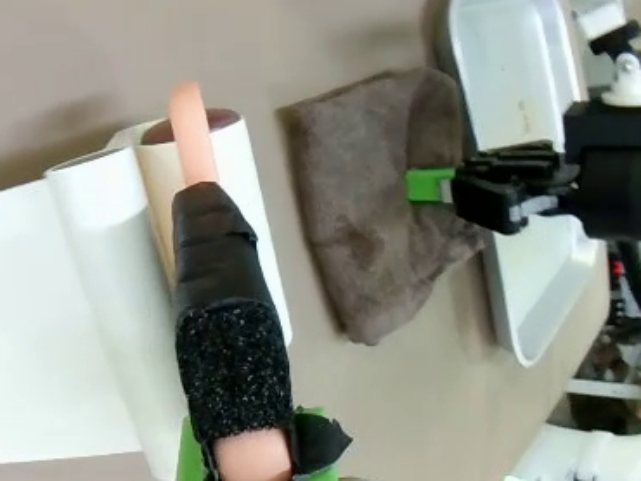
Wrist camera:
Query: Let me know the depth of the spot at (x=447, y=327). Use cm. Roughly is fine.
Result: Approximately 51cm
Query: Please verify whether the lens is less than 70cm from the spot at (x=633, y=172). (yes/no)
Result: Yes
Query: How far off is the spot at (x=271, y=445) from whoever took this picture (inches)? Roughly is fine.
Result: Approximately 4in
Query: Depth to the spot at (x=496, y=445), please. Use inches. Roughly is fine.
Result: Approximately 24in
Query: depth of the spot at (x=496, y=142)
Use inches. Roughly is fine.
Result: Approximately 23in
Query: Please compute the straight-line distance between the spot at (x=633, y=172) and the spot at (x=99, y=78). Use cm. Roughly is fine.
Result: Approximately 28cm
